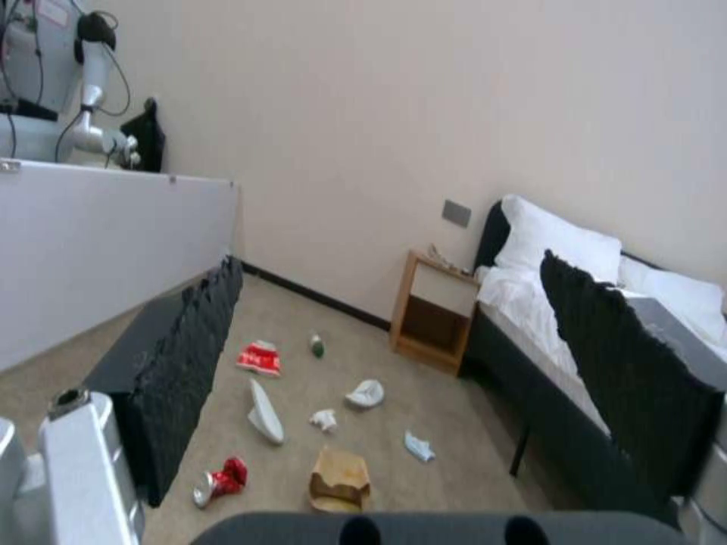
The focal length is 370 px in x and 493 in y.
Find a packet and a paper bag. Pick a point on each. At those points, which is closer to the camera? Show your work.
Packet: pixel (260, 358), depth ≈ 139.3 cm
Paper bag: pixel (339, 478), depth ≈ 94.2 cm
Comparison: 94.2 < 139.3
Answer: paper bag
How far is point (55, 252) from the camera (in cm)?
97.6
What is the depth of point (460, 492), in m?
1.20
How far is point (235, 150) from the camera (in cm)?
228.5
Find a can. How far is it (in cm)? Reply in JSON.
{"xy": [219, 480], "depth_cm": 82.9}
